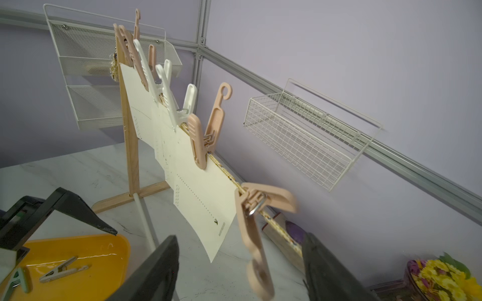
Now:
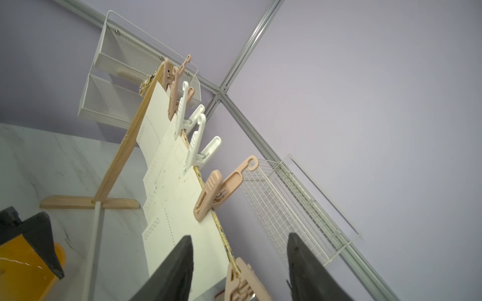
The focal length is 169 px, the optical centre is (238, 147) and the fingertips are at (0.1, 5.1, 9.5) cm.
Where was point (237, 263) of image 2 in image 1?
[244, 185]
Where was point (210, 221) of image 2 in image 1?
[211, 164]
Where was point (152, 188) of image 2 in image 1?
[163, 161]
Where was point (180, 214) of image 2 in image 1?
[189, 172]
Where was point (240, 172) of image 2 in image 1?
[218, 106]
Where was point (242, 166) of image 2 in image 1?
[218, 99]
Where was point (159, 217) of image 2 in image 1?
[177, 184]
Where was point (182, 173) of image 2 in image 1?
[175, 135]
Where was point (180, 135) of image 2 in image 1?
[160, 101]
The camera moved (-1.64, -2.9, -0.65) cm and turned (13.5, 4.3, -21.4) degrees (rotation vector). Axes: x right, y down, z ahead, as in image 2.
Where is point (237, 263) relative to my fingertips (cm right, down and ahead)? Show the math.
Match in image 1: (244, 185)
Lens distortion: small, but non-square pixels can throw off triangulation
Depth: about 12.0 cm
Right of the camera: about 0.0 cm
Down from the camera: about 7.7 cm
Offset = (right, down, depth) - fingertips = (0.0, 7.7, 12.0) - (0.1, 5.1, 9.5) = (-0.1, 2.6, 2.5) cm
Between the fingers? no
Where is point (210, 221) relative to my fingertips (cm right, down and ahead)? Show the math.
Match in image 1: (211, 164)
Lens distortion: small, but non-square pixels can throw off triangulation
Depth: about 14.7 cm
Right of the camera: about -2.4 cm
Down from the camera: about 6.1 cm
Offset = (right, down, depth) - fingertips = (-2.4, 6.1, 14.7) - (0.1, 5.1, 9.5) = (-2.5, 1.0, 5.2) cm
Between the fingers? no
